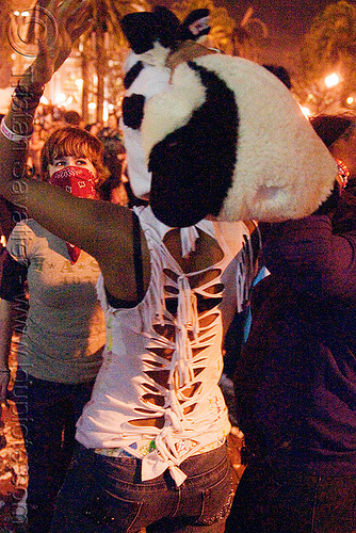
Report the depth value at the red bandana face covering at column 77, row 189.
About 195 cm
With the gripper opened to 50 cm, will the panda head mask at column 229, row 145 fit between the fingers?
Yes
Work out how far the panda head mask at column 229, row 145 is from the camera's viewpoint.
About 109 cm
